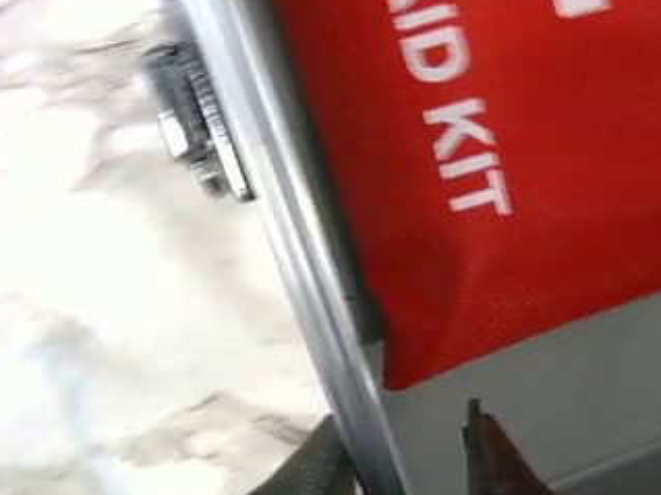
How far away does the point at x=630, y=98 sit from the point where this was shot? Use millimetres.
186 mm
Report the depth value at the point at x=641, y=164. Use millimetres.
185 mm
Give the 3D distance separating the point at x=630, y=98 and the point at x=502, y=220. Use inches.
1.8 in
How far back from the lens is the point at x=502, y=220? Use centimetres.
17.7 cm
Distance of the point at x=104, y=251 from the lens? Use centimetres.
22.4 cm
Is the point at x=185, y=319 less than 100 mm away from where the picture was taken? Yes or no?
No
